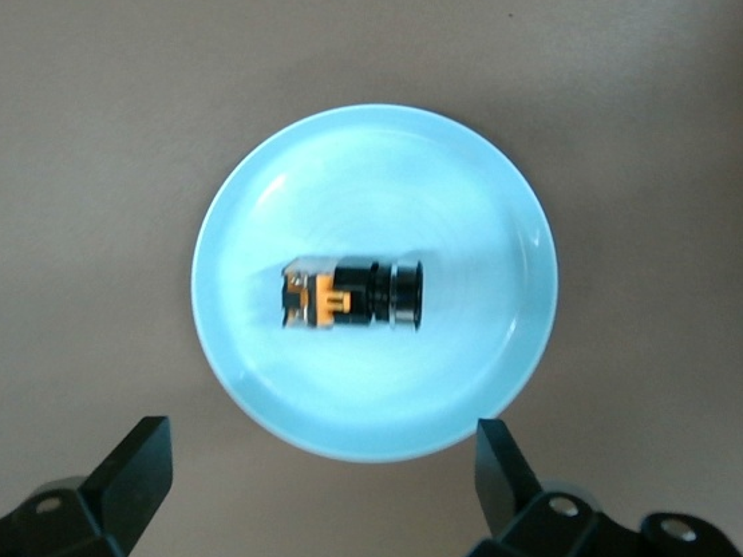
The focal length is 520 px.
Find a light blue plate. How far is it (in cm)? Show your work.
Pixel: (380, 181)
Endpoints: (192, 283), (556, 283)
Apparent span = 556 − 192 = 364 px
Physical span ≈ 18.7 cm
Depth = focal length × physical span / apparent span = 520 × 18.7 / 364 = 26.7 cm
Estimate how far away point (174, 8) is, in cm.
25.7
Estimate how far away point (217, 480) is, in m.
0.30
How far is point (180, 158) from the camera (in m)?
0.27
